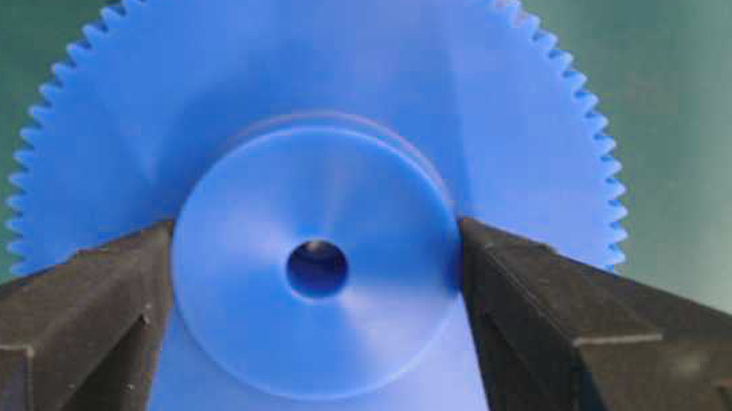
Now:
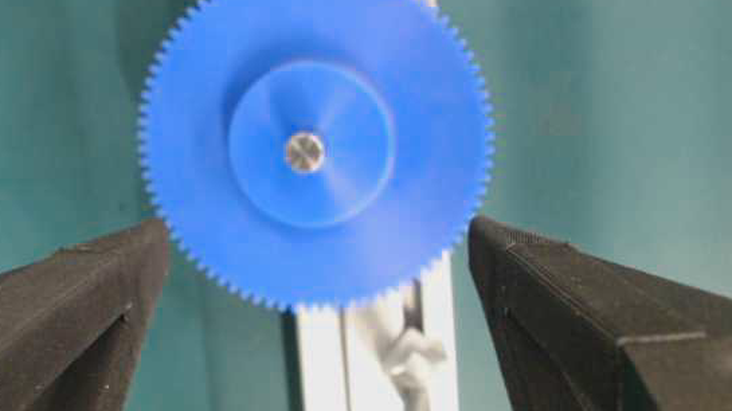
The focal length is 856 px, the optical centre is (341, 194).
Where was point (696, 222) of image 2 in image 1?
out of view
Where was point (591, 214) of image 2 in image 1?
[708, 217]
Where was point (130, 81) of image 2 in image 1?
hidden
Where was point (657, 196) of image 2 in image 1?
out of view
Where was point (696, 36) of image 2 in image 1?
out of view
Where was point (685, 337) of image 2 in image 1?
on the gripper
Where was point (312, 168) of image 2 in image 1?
hidden
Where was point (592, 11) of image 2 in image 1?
out of view
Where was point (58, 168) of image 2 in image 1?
out of view
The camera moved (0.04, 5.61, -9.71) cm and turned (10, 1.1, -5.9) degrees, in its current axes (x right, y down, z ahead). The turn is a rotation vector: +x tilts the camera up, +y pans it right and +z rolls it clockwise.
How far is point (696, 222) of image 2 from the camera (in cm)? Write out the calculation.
In image 1: out of view, so can't triangulate
Depth by eye ≈ 35.3 cm
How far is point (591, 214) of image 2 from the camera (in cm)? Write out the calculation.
In image 1: (708, 217)
Lens distortion: small
Without the rotation = (708, 217) rotated by (-10, -1.1, 5.9) degrees = (685, 406)
Parallax in y = 406 − 214 = 192 px
Pixels from centre = 406 − 194 = 212 px
Depth = (focal length × move down − pixels from centre × move ahead) / parallax = (856 × 5.61 − 212 × (-9.71)) / 192 = (4802.16 − (-2058.52)) / 192 = 6860.68 / 192 = 35.7 cm
